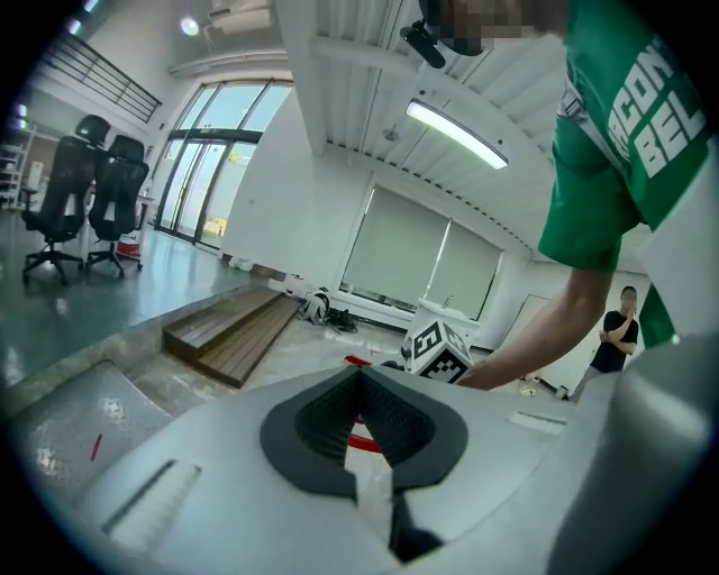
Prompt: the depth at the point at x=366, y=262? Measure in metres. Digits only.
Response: 3.107

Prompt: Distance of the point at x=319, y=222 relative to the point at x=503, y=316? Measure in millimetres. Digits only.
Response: 4825

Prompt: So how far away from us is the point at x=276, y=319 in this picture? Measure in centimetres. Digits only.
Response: 183.4

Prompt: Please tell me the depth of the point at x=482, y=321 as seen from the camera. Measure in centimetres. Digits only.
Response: 351.1

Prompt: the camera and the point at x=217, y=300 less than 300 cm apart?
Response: yes

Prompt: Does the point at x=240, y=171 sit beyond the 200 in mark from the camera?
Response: no

